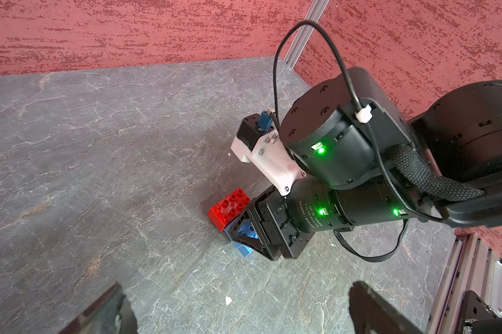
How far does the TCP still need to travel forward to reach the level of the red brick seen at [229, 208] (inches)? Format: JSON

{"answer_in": 8}

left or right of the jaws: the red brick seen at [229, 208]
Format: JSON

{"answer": "left"}

